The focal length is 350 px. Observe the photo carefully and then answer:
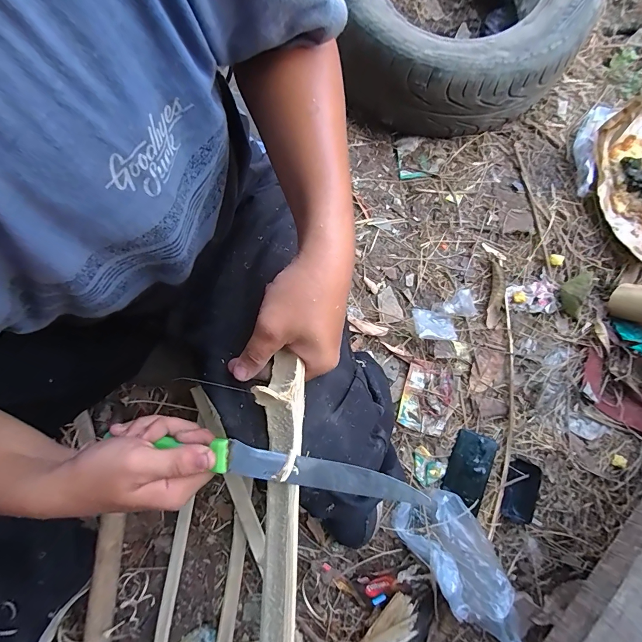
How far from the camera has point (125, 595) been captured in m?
0.654

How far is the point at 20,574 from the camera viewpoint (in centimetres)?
52.8

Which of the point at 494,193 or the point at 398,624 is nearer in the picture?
the point at 398,624

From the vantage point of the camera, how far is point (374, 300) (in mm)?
757

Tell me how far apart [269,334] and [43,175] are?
0.490 feet

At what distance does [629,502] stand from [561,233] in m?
0.559

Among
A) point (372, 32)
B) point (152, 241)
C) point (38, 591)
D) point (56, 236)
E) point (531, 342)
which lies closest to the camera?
point (56, 236)

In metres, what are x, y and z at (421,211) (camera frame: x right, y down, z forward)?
(0.229, -0.249, 0.799)

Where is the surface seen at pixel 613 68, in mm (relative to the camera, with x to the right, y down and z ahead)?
(765, -660, 919)

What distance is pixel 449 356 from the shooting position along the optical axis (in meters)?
0.747

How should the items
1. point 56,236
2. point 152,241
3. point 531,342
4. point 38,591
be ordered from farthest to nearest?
point 531,342
point 38,591
point 152,241
point 56,236

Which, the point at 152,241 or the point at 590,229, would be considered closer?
the point at 152,241

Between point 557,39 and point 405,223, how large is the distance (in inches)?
16.90

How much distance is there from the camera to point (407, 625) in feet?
2.045

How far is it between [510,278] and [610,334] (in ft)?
0.768

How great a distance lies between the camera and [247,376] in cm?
26.8

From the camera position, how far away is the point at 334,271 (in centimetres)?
24.0

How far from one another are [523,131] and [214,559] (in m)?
1.156

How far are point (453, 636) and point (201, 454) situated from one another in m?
0.709

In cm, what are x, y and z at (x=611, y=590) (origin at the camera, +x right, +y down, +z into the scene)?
(41.4, 38.4, 50.1)

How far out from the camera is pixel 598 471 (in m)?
0.687

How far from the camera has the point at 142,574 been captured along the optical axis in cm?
66.4

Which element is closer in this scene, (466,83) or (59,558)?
(59,558)
